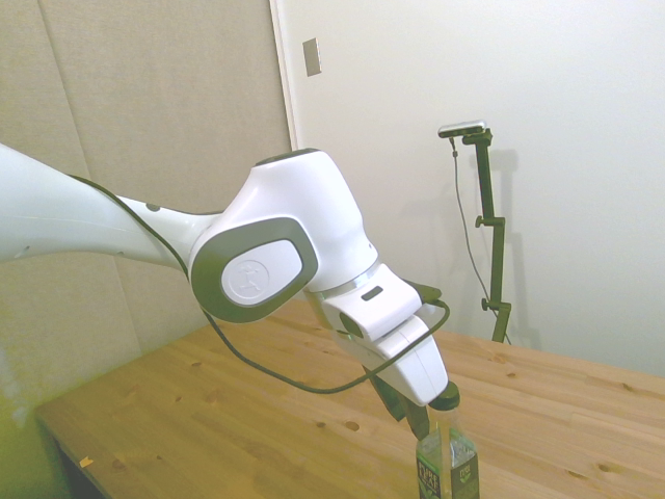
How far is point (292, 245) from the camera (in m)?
0.346
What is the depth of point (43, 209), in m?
0.328
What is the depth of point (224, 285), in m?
0.334
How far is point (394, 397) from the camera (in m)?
0.497
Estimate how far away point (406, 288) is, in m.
0.376
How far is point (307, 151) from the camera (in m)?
0.367
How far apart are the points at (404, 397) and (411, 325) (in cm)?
10.2
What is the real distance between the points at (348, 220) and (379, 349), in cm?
12.0
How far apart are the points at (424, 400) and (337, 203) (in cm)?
19.3
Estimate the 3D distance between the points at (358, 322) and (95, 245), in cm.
26.9
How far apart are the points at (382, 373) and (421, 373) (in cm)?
6.7
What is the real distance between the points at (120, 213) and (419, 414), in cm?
37.6
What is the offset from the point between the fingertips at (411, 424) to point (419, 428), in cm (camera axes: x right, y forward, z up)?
0.0, -3.9, 1.2
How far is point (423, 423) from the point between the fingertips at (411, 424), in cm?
4.2
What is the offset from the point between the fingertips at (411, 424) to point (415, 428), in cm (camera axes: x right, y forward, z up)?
-0.5, -4.2, 1.3
